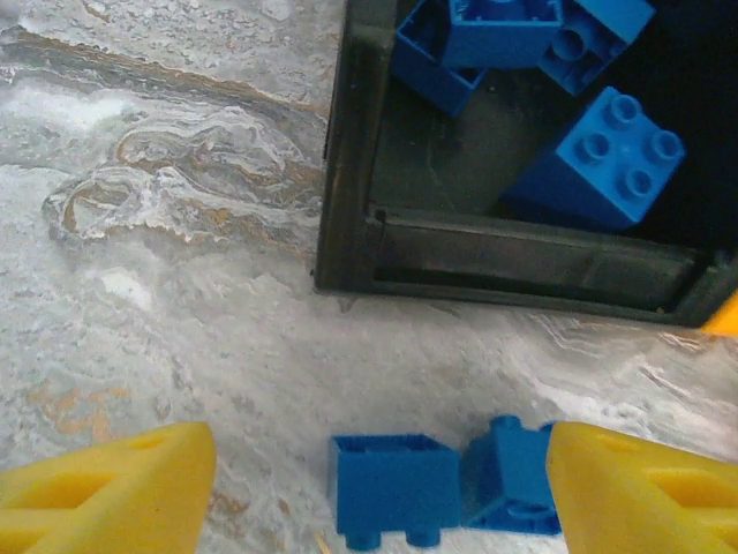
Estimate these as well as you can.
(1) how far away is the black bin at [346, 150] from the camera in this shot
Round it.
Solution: 10 cm
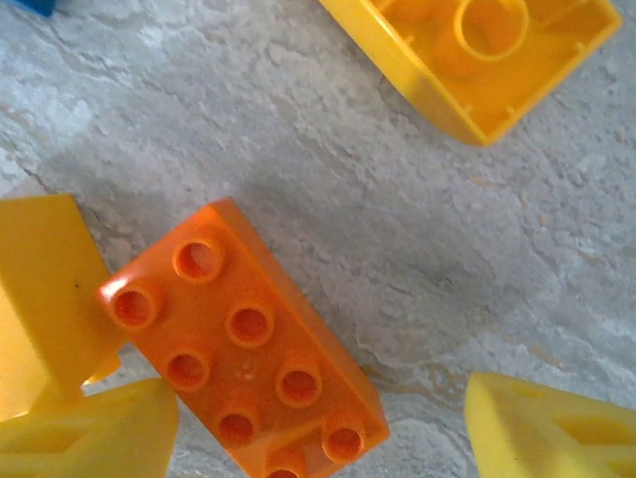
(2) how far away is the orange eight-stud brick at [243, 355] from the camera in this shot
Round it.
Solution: 8 cm
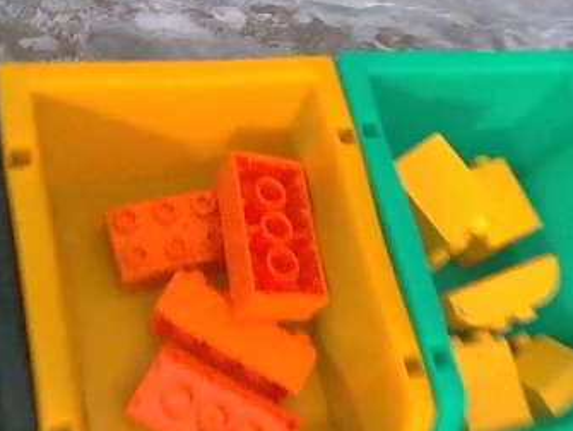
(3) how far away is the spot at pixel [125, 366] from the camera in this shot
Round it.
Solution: 27 cm
